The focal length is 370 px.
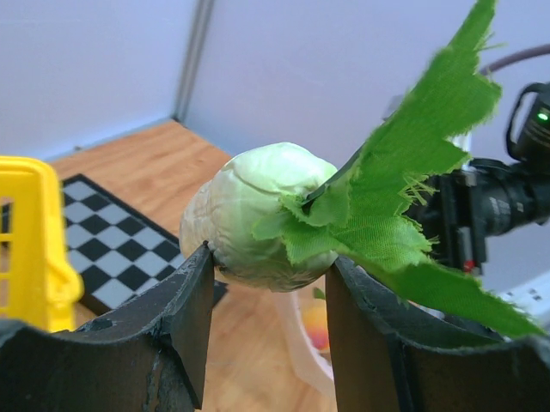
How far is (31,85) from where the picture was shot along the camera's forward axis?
58.5 centimetres

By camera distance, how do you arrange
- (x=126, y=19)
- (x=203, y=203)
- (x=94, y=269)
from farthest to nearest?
(x=126, y=19) > (x=94, y=269) > (x=203, y=203)

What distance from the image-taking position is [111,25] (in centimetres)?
65.8

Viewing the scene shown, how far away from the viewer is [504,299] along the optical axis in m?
0.529

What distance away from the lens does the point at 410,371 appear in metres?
0.058

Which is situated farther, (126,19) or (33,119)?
(126,19)

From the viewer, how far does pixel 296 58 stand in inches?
31.64

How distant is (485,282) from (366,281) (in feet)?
2.829

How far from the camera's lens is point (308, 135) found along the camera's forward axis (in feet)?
2.836

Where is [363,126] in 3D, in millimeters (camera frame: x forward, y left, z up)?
(802, -192, 171)

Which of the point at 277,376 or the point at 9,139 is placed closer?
the point at 277,376

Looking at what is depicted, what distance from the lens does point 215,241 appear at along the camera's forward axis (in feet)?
0.430

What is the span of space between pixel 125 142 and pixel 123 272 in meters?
0.386

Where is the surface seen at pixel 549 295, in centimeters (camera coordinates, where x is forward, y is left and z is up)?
(49.2, -36.9, -12.1)

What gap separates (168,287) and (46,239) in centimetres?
20.9

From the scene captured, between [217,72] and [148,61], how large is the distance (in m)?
0.172

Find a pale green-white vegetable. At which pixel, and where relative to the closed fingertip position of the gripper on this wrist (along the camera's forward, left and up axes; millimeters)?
(257, 215), offset (-33, 4, 16)

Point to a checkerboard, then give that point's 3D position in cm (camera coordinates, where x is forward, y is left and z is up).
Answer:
(111, 249), at (52.5, 23.2, -6.2)

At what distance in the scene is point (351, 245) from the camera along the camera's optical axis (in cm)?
9.0
